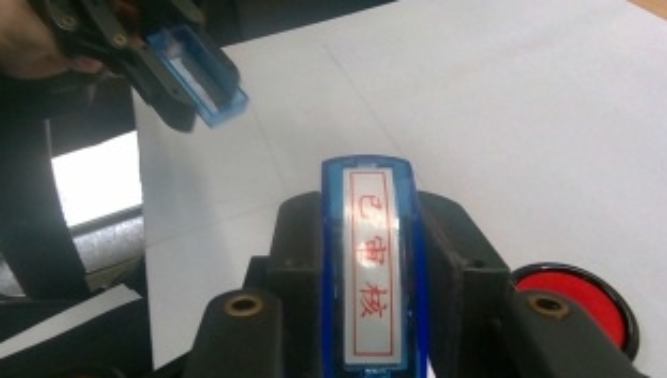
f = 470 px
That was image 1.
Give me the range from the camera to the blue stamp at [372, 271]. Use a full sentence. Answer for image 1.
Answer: The distance from the camera to the blue stamp at [372, 271] is 0.088 metres.
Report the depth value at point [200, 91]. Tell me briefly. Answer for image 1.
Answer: Looking through the camera, point [200, 91] is about 0.222 metres away.
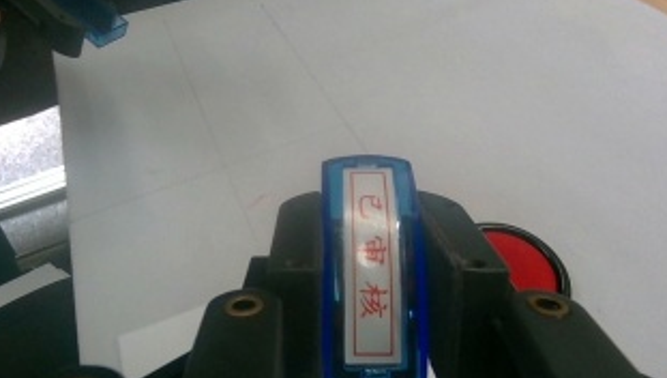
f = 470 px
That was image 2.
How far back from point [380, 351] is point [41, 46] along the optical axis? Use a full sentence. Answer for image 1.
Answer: From the viewpoint, point [41, 46] is farther than point [380, 351] by approximately 0.169 metres.
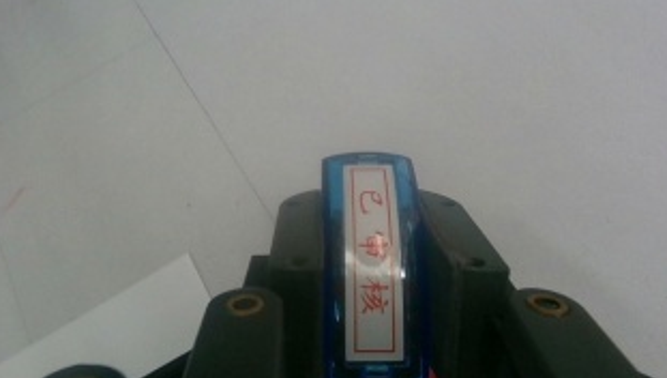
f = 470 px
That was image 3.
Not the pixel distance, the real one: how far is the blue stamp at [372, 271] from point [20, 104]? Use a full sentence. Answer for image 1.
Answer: Measured point to point, the blue stamp at [372, 271] and point [20, 104] are 0.338 metres apart.
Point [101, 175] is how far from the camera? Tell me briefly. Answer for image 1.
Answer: Point [101, 175] appears at a camera distance of 1.521 metres.
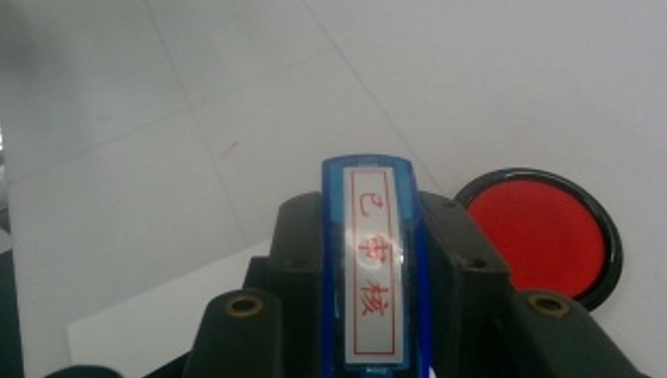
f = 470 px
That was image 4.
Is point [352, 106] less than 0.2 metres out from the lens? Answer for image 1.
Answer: No.
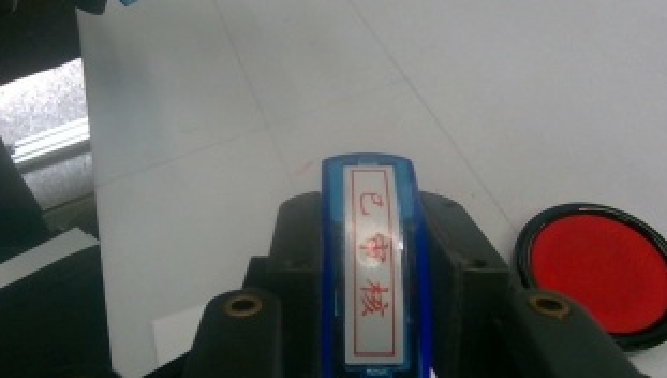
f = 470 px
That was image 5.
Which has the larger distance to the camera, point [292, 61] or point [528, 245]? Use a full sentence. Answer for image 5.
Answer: Between point [292, 61] and point [528, 245], the object deeper in the scene is point [292, 61].
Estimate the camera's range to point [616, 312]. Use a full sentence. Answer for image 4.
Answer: The estimated depth of point [616, 312] from the camera is 0.182 metres.
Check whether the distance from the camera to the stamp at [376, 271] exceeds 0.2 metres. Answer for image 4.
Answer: No.
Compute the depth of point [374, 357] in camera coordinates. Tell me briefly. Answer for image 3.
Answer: The camera depth at point [374, 357] is 0.084 metres.
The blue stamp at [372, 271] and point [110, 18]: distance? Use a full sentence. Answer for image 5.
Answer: The distance separating the blue stamp at [372, 271] and point [110, 18] is roughly 0.366 metres.
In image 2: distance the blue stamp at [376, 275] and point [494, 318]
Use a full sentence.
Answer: As the crow flies, the blue stamp at [376, 275] to point [494, 318] is 0.023 metres.
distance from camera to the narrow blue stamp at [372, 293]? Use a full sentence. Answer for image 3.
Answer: The distance from the camera to the narrow blue stamp at [372, 293] is 0.086 metres.
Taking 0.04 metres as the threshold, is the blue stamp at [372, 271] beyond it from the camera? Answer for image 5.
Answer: Yes.
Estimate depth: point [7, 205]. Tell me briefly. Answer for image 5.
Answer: Point [7, 205] appears at a camera distance of 0.420 metres.
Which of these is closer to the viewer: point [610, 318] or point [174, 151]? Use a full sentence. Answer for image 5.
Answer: Of point [610, 318] and point [174, 151], the camera is closer to point [610, 318].
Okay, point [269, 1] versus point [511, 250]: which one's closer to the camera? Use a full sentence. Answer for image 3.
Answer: Point [269, 1] and point [511, 250] differ in depth, and the closer of them is point [511, 250].
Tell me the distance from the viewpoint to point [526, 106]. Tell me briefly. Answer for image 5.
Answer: The image puts point [526, 106] at a depth of 0.273 metres.
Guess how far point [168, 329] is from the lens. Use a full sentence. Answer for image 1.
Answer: Relative to the camera, point [168, 329] sits at a depth of 0.275 metres.
